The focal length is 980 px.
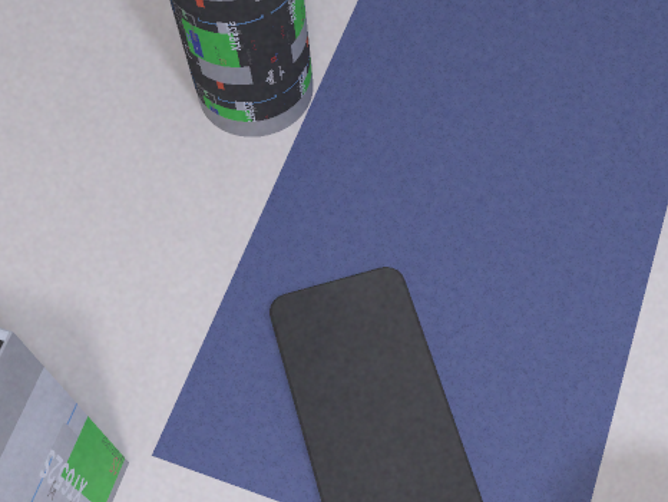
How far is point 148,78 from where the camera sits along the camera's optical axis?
57.6 centimetres

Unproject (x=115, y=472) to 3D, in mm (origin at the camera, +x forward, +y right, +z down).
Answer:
(453, -102, 103)

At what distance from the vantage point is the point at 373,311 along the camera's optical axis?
1.610ft

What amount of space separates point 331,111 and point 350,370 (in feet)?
0.527

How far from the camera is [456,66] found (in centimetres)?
56.9

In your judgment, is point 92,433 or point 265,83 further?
point 265,83

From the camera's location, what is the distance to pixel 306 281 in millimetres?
509

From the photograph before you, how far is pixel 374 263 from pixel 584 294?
108 mm

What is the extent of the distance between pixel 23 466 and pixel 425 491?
183 millimetres

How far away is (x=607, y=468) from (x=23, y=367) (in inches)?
10.69

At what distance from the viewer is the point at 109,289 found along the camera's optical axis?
20.21 inches

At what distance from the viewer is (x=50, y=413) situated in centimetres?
36.9

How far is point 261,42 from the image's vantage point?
485 millimetres

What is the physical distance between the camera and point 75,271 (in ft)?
1.703

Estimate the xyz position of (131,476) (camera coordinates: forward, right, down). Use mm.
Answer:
(466, -97, 108)
